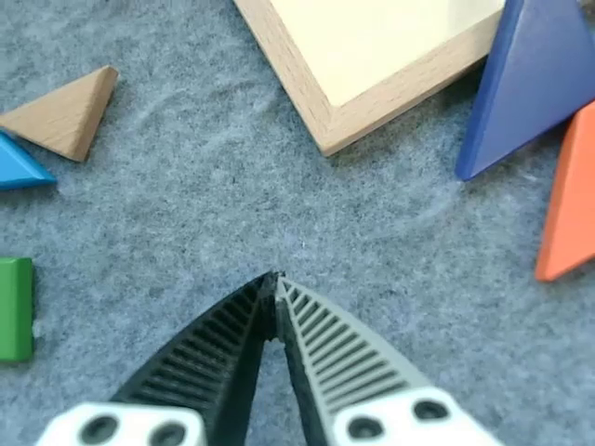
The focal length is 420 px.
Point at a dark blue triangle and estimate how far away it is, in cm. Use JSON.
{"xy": [537, 79], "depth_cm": 11.3}
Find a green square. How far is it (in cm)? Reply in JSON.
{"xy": [15, 269], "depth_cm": 14.3}
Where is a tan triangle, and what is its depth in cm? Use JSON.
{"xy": [60, 121], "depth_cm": 14.2}
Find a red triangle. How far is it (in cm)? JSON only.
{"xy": [569, 234], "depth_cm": 11.1}
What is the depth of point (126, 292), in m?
0.143
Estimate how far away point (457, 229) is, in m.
0.126
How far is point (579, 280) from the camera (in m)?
0.119
